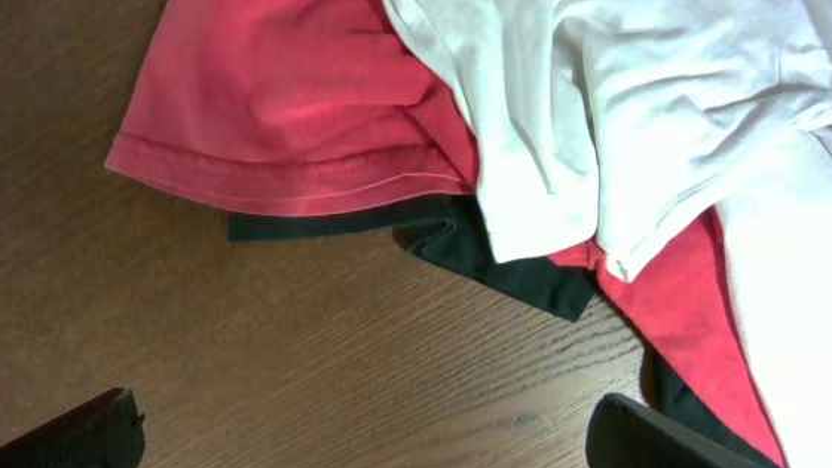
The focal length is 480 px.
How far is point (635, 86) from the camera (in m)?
0.173
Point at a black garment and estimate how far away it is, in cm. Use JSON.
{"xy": [439, 222], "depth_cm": 19.1}
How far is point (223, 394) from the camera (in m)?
0.210
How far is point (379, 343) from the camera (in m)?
0.209
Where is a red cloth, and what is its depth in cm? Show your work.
Pixel: (294, 121)
Opposite edges: (134, 95), (450, 95)
Size in the image = 450 - 134 = 316 px
Physical size ≈ 13.0 cm
Distance = focal length * physical size / size in the image = 480 * 13.0 / 316 = 19.7 cm
